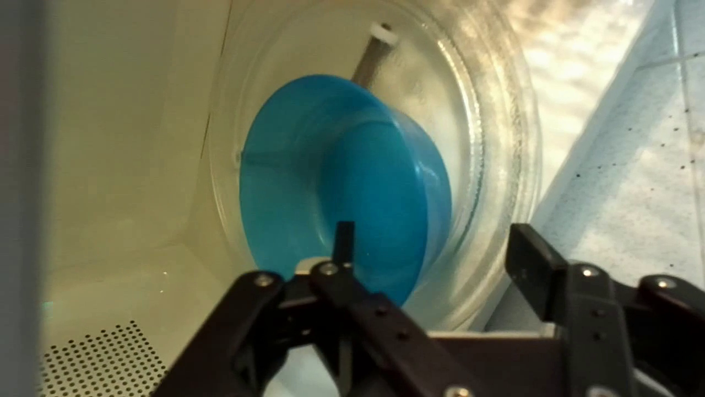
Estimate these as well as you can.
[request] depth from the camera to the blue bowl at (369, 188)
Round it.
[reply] 0.23 m
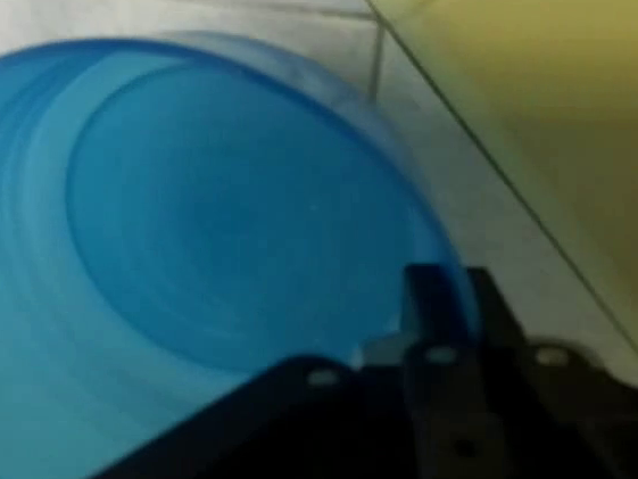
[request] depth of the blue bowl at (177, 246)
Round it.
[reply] 0.20 m
